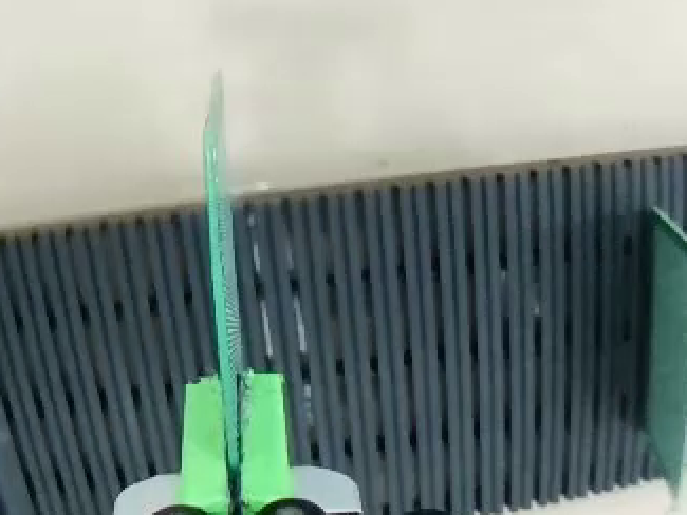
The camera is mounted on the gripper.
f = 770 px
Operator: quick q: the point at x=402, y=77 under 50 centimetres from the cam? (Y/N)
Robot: Y
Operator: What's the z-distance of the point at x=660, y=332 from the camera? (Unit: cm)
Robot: The camera is 34.6 centimetres from the point at x=660, y=332.
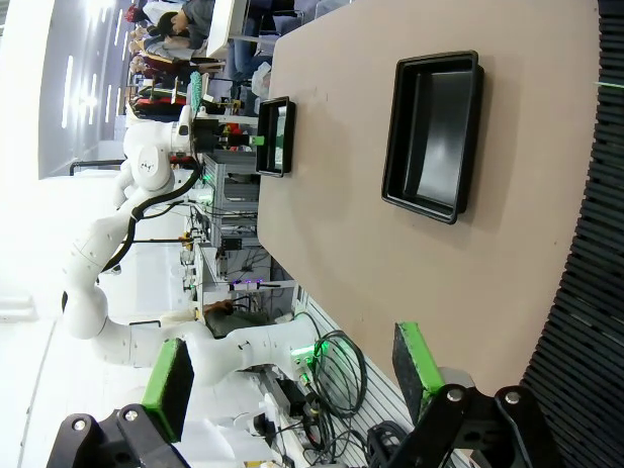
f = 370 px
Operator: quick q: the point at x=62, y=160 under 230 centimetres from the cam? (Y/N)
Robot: N
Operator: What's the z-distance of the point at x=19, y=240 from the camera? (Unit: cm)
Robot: The camera is 304.1 centimetres from the point at x=19, y=240.
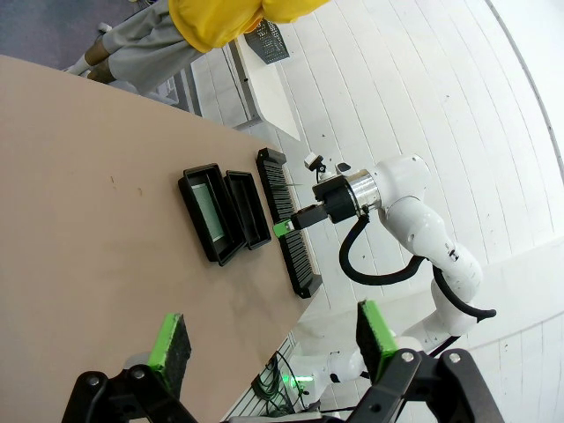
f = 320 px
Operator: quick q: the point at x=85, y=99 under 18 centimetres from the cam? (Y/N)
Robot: N
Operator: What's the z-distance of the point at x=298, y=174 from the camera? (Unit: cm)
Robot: The camera is 217.8 centimetres from the point at x=298, y=174.
